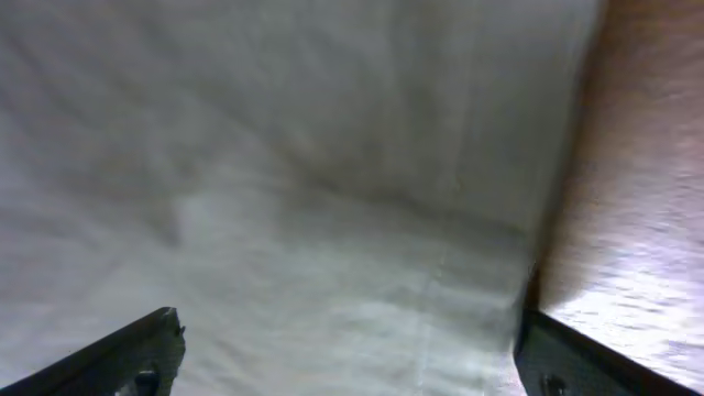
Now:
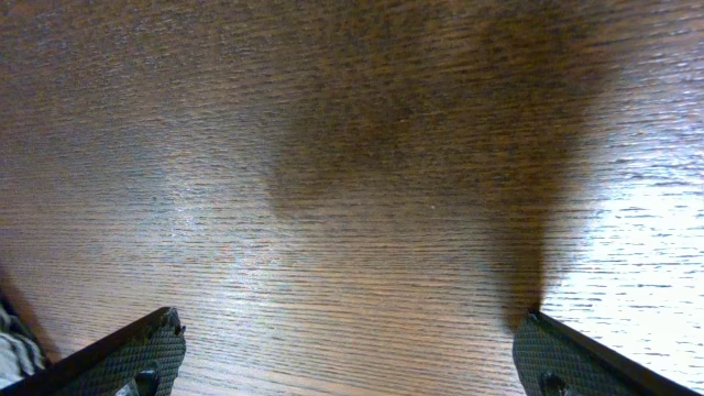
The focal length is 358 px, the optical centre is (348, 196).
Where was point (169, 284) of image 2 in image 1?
[424, 330]
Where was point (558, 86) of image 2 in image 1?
moved
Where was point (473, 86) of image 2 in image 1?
moved
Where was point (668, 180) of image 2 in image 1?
out of view
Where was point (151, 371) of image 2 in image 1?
on the gripper
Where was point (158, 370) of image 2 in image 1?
on the gripper
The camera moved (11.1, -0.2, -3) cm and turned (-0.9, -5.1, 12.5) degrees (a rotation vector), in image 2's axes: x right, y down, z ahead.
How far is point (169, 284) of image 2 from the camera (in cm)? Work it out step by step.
In image 1: (424, 330)
Lens distortion: small
Without the rotation = (424, 330) rotated by (0.9, 5.1, -12.5) degrees = (485, 304)
Shift in x = 485 − 169 = 316 px
Pixels from centre = 485 − 348 = 137 px
Depth = (focal length × move right − pixels from centre × move ahead) / shift = (358 × 11.1 − 137 × (-3)) / 316 = (3973.8 − (-411)) / 316 = 4384.8 / 316 = 13.9 cm
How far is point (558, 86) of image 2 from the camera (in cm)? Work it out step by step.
In image 1: it moved, so can't triangulate
Depth ≈ 7.1 cm
